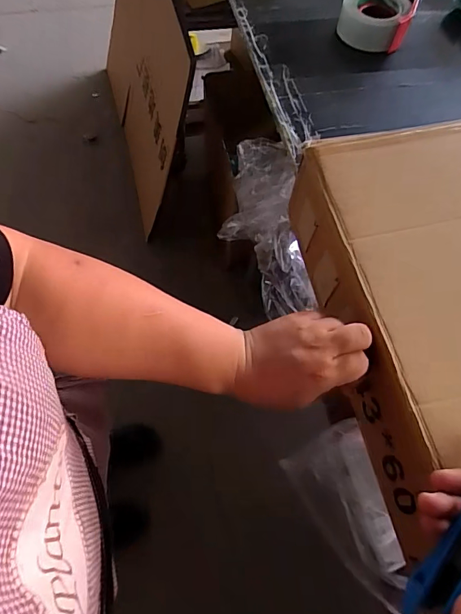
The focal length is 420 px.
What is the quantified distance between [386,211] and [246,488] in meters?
0.870

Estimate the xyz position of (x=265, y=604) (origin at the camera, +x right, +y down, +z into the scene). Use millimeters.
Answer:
(72, 624, 931)

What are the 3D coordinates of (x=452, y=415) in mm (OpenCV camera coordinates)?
(178, 86, 350)

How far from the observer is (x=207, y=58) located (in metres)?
1.564

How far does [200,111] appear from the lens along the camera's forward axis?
1412 millimetres

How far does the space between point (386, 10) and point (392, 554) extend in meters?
0.993

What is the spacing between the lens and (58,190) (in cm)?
191.0

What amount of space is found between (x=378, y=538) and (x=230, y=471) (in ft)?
1.293

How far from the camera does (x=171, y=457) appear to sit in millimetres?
1165

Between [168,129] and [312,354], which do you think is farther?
[168,129]

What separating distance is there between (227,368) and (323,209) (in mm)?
197

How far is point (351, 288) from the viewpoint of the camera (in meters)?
0.416

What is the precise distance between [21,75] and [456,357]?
2.121m

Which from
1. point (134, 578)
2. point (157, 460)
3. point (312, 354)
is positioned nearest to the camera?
point (312, 354)

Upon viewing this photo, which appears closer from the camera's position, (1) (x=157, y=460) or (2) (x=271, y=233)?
(2) (x=271, y=233)

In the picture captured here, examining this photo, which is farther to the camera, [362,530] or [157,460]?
[157,460]

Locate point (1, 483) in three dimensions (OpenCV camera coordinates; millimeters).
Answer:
(-113, 86, 210)

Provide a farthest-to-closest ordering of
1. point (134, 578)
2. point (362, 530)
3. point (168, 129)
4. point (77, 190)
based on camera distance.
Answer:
1. point (77, 190)
2. point (168, 129)
3. point (134, 578)
4. point (362, 530)

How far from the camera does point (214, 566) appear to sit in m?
1.012

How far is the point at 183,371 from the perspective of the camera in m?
0.373

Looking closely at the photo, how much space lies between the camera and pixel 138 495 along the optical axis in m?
1.132

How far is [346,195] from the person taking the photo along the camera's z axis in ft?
1.403

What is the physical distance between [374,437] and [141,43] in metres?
1.437
